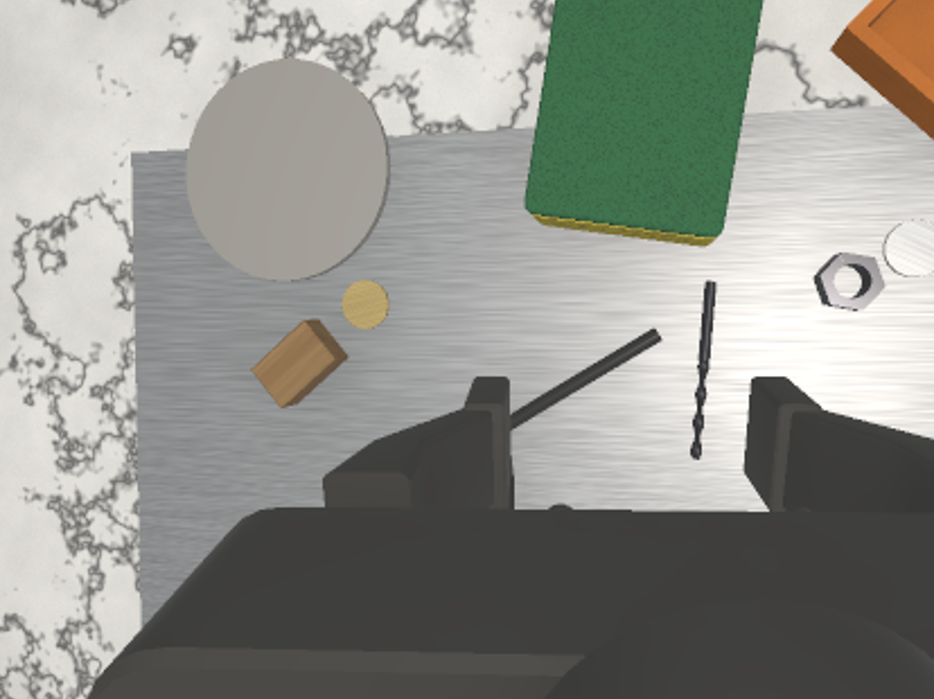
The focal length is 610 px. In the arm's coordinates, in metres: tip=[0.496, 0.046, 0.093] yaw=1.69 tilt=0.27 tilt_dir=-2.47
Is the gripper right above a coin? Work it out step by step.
Coin: pixel (914, 249)
Spot straight below the gripper: (631, 381)
Gap right in the image ≈ 0.102 m
Gap up in the image ≈ 0.050 m
Image right, in the arm's axes = (cos(yaw), sin(yaw)) = (cos(1.69), sin(1.69)) = (-0.119, 0.993)
Image up, in the arm's axes = (-sin(yaw), cos(yaw)) = (-0.993, -0.119)
Move = gap right * image right + gap up * image up = 0.102 * (-0.119, 0.993) + 0.050 * (-0.993, -0.119) = (-0.062, 0.095) m
Goal = tip + move = (0.496, 0.046) + (-0.062, 0.095) = (0.434, 0.141) m
Distance to move = sqrt((-0.062)^2 + 0.095^2) = 0.113 m
Lined up (within 0.02 m)? 0.113 >= 0.02, so no
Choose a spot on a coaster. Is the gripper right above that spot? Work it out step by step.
Coaster: pixel (287, 170)
Spot straight below the gripper: (631, 381)
Gap right in the image ≈ -0.146 m
Gap up in the image ≈ 0.091 m
Image right, in the arm's axes = (cos(yaw), sin(yaw)) = (cos(1.69), sin(1.69)) = (-0.119, 0.993)
Image up, in the arm's axes = (-sin(yaw), cos(yaw)) = (-0.993, -0.119)
Move = gap right * image right + gap up * image up = -0.146 * (-0.119, 0.993) + 0.091 * (-0.993, -0.119) = (-0.073, -0.156) m
Goal = tip + move = (0.496, 0.046) + (-0.073, -0.156) = (0.423, -0.110) m
Distance to move = sqrt((-0.073)^2 + (-0.156)^2) = 0.172 m
Lined up (within 0.02 m)? 0.172 >= 0.02, so no
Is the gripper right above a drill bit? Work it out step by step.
Drill bit: pixel (702, 364)
Spot straight below the gripper: (631, 381)
Gap right in the image ≈ 0.027 m
Gap up in the image ≈ 0.008 m
Image right, in the arm's axes = (cos(yaw), sin(yaw)) = (cos(1.69), sin(1.69)) = (-0.119, 0.993)
Image up, in the arm's axes = (-sin(yaw), cos(yaw)) = (-0.993, -0.119)
Move = gap right * image right + gap up * image up = 0.027 * (-0.119, 0.993) + 0.008 * (-0.993, -0.119) = (-0.011, 0.026) m
Goal = tip + move = (0.496, 0.046) + (-0.011, 0.026) = (0.485, 0.072) m
Distance to move = sqrt((-0.011)^2 + 0.026^2) = 0.028 m
Lined up (within 0.02 m)? 0.028 >= 0.02, so no
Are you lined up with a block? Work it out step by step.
Block: pixel (298, 364)
Spot straight below the gripper: (631, 381)
Gap right in the image ≈ -0.136 m
Gap up in the image ≈ 0.007 m
Image right, in the arm's axes = (cos(yaw), sin(yaw)) = (cos(1.69), sin(1.69)) = (-0.119, 0.993)
Image up, in the arm's axes = (-sin(yaw), cos(yaw)) = (-0.993, -0.119)
Move = gap right * image right + gap up * image up = -0.136 * (-0.119, 0.993) + 0.007 * (-0.993, -0.119) = (0.009, -0.136) m
Goal = tip + move = (0.496, 0.046) + (0.009, -0.136) = (0.505, -0.090) m
Distance to move = sqrt(0.009^2 + (-0.136)^2) = 0.136 m
Lined up (within 0.02 m)? 0.136 >= 0.02, so no
